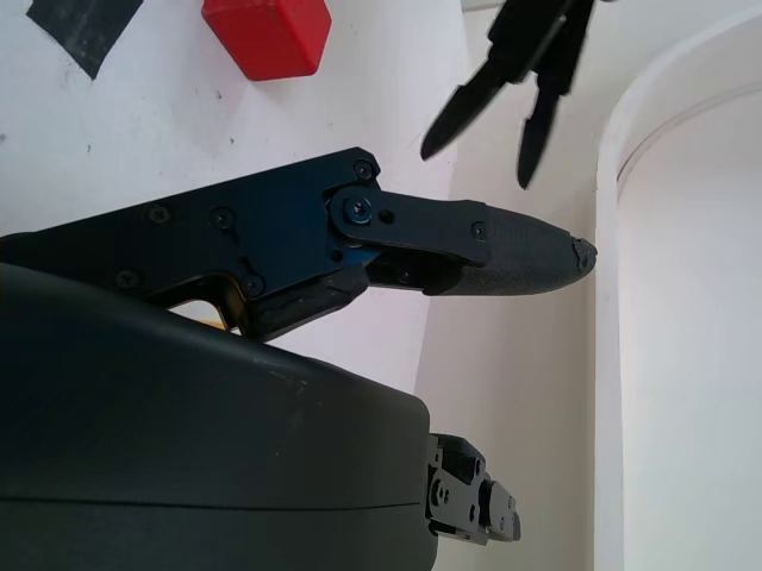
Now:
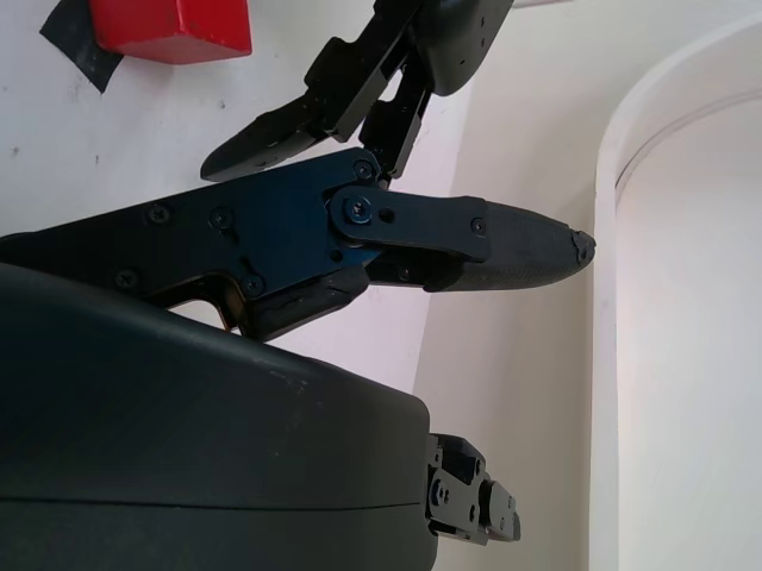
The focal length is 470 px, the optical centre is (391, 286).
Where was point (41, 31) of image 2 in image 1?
[27, 13]
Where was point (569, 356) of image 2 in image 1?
[571, 353]
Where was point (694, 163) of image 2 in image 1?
[696, 158]
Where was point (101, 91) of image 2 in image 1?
[92, 77]
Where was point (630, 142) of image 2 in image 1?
[631, 136]
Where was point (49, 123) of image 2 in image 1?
[38, 111]
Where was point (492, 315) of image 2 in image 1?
[493, 312]
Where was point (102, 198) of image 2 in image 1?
[96, 191]
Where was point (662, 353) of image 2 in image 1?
[665, 350]
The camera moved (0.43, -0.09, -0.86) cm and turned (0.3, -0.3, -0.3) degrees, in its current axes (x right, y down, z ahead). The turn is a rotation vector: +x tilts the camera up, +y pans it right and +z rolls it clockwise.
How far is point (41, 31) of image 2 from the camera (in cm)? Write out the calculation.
Match in image 1: (27, 13)
Lens distortion: small
With the camera's turn undone = (27, 13) rotated by (-0.3, 0.3, 0.3) degrees = (33, 15)
Shift in y = 15 - 31 = -16 px
Pixels from centre = 15 - 286 = -271 px
Depth = (focal length * move down - pixels from centre * move ahead) / shift = (470 * (-0.09) - (-271) * (-0.86)) / (-16) = (-42.3 - 233.06) / (-16) = -275.36 / (-16) = 17.2 cm
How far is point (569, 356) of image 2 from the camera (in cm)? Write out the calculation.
Match in image 1: (571, 353)
Lens distortion: small
With the camera's turn undone = (571, 353) rotated by (-0.3, 0.3, 0.3) degrees = (574, 357)
Shift in x = 574 - 569 = 5 px, too small to triangulate
Estimated depth ~ 79.1 cm
